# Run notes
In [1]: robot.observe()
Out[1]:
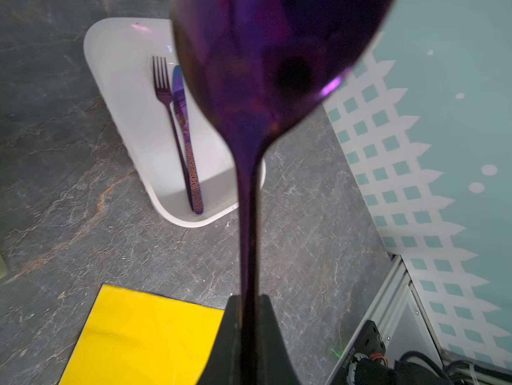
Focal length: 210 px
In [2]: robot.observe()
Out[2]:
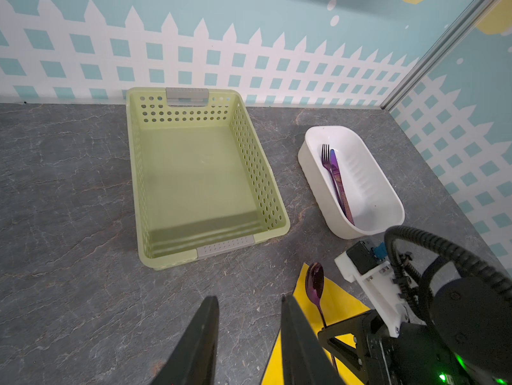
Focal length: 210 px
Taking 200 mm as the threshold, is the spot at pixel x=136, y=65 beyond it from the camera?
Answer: yep
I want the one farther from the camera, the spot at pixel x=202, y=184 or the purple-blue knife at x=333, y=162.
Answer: the purple-blue knife at x=333, y=162
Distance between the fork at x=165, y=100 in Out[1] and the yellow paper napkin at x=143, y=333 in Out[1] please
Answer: 288 mm
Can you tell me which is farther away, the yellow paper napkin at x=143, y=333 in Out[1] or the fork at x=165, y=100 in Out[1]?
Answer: the fork
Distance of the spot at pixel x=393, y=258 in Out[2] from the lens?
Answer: 238 mm
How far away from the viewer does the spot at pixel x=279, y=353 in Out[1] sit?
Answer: 65 mm
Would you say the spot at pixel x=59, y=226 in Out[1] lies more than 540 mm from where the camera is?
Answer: nope
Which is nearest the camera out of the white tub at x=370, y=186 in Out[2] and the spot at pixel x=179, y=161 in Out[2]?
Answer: the spot at pixel x=179, y=161 in Out[2]
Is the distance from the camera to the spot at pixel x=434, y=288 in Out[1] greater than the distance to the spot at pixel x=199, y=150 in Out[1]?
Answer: yep
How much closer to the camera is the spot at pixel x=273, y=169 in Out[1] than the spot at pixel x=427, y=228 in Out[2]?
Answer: 130 mm
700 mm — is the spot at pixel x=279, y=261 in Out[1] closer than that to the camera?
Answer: yep
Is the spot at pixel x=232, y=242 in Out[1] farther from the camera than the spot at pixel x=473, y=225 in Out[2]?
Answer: nope
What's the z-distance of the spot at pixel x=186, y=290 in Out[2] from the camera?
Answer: 322 mm
